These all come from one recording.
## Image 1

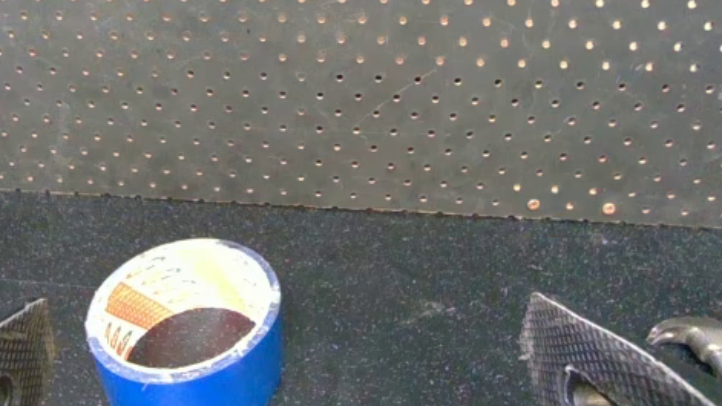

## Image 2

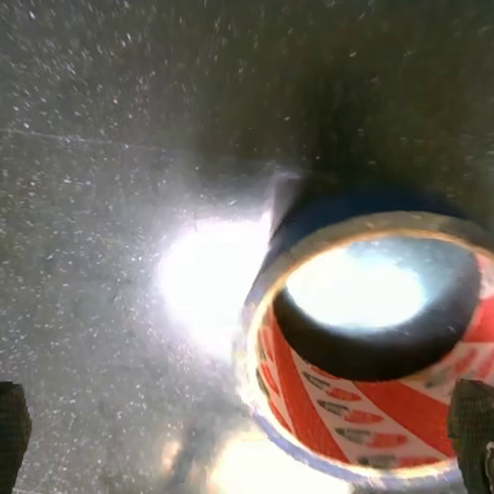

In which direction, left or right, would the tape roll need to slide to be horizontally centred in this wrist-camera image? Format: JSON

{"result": "left"}

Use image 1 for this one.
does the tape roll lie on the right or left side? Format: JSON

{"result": "left"}

